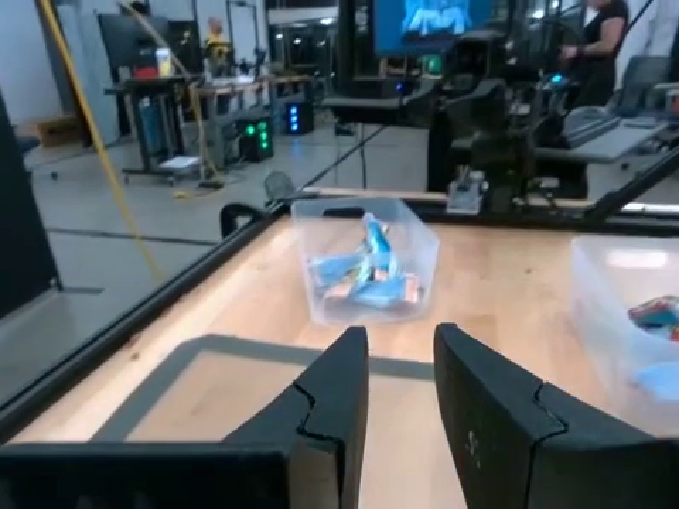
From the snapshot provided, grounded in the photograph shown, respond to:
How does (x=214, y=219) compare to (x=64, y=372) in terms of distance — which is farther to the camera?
(x=214, y=219)

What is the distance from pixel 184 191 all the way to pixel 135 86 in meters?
1.00

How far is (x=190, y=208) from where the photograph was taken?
3.68 m

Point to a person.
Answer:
(601, 41)

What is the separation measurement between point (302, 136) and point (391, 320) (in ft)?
18.55

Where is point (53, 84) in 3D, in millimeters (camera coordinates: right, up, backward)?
(-3343, 1991, -5427)

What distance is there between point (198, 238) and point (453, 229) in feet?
8.59

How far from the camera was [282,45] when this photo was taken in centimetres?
545.0

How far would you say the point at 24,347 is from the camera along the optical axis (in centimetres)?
193.6

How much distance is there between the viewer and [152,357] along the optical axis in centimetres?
43.1

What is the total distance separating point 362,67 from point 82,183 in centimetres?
404.0

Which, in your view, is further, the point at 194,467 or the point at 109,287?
the point at 109,287

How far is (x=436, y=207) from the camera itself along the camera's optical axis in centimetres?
77.4

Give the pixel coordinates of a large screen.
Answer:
[429, 17]

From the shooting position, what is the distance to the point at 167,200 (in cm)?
393.5

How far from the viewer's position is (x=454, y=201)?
769 millimetres

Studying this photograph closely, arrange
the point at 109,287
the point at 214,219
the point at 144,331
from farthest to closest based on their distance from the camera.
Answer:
the point at 214,219, the point at 109,287, the point at 144,331

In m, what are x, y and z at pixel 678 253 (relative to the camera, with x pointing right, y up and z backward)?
(0.334, 0.001, -0.435)

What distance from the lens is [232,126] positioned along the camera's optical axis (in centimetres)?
494.5
